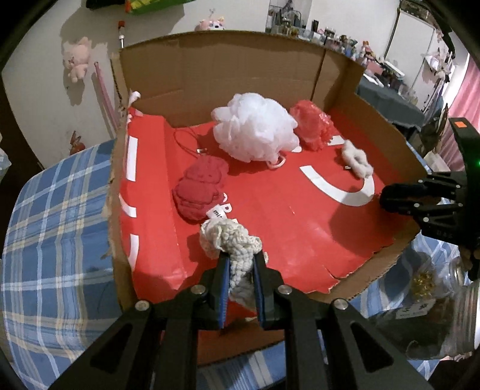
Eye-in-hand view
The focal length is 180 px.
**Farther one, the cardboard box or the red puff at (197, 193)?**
cardboard box

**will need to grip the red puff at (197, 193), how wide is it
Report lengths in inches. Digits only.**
1.6

